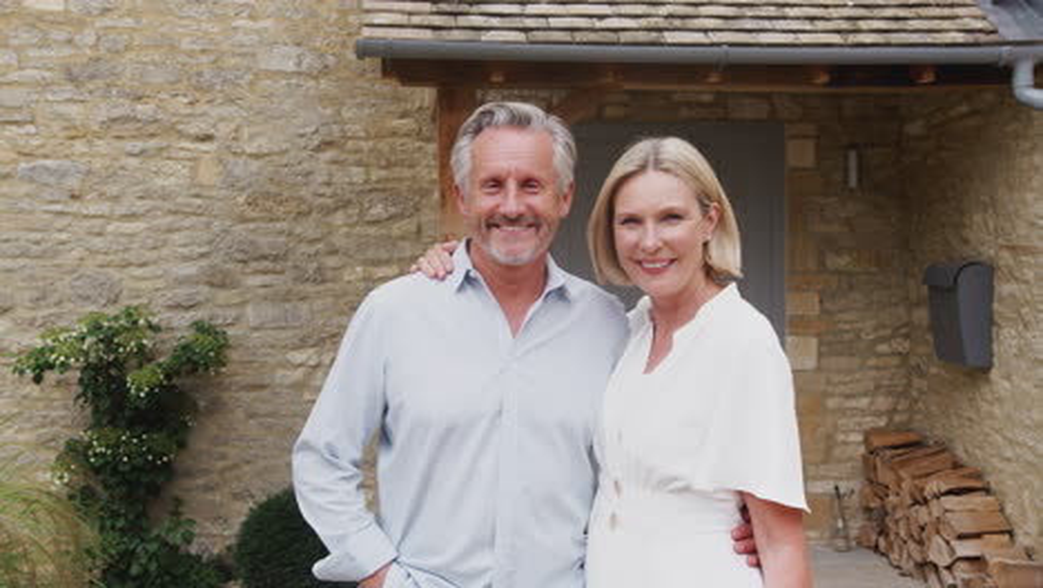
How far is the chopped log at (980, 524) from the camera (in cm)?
515.2
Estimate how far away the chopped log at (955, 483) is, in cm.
541.8
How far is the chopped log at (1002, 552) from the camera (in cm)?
496.9
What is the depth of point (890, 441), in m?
6.15
